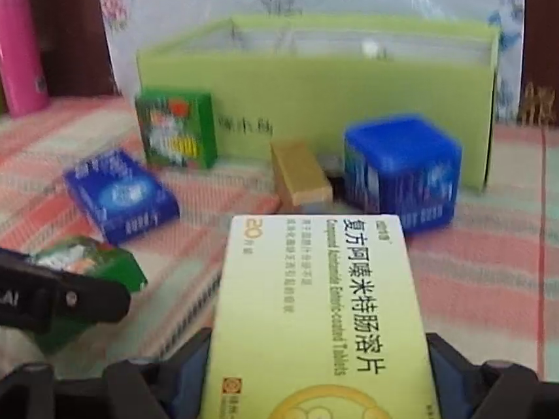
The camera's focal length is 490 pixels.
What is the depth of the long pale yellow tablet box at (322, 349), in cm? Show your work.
True size ≈ 5.6 cm
Edges: (210, 349), (428, 350)
Apparent size = √((428 - 210)² + (350 - 349)²) = 218 px
Distance = focal length × true size / apparent size = 490 × 5.6 / 218 = 12.6 cm
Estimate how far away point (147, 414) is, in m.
0.072
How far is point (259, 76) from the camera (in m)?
0.332
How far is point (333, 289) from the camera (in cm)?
13.4
